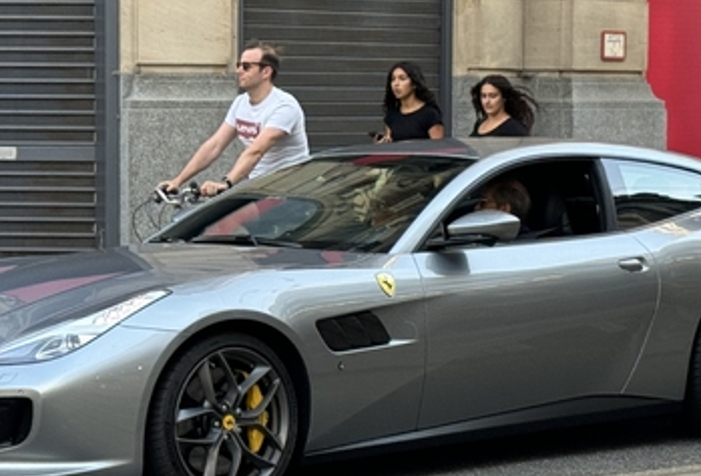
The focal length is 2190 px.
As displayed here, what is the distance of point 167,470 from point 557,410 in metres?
1.97

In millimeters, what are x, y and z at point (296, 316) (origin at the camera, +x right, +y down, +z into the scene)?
(-196, 284, 7934)

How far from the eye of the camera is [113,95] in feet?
49.8

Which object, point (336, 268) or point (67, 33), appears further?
point (67, 33)

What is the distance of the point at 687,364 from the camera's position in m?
9.38

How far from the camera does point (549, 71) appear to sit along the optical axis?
1797cm

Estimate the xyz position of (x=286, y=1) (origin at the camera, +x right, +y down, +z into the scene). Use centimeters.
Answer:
(-47, -175, 1616)

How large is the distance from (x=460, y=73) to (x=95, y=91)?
130 inches

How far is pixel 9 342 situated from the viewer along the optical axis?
297 inches

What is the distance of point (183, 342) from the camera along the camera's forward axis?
762 centimetres

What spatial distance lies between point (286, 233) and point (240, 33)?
272 inches

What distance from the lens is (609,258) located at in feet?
29.6

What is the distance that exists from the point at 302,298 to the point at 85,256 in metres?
1.13

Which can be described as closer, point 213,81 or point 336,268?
point 336,268

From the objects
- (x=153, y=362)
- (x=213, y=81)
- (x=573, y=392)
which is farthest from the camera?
(x=213, y=81)

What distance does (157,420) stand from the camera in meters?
7.57

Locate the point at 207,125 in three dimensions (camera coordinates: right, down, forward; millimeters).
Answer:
(-986, -777, 15150)

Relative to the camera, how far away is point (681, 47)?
18.8m

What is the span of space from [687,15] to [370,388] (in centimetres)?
1125

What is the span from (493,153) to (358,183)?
569 millimetres

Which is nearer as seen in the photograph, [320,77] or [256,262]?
[256,262]

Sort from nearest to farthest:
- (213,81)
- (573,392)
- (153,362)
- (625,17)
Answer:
(153,362) < (573,392) < (213,81) < (625,17)

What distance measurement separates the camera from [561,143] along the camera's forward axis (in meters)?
9.39
